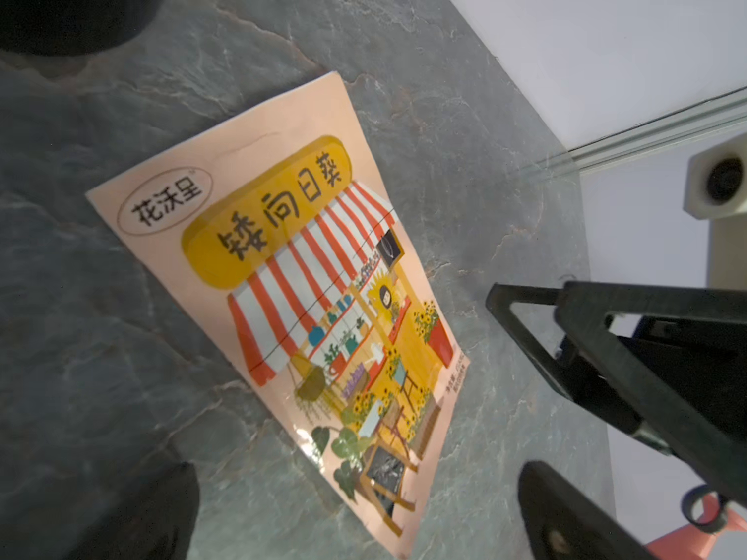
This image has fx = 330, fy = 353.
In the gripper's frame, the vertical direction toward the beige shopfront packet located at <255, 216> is up.
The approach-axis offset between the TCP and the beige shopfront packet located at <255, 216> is 5.7 cm.
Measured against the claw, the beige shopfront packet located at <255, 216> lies left.
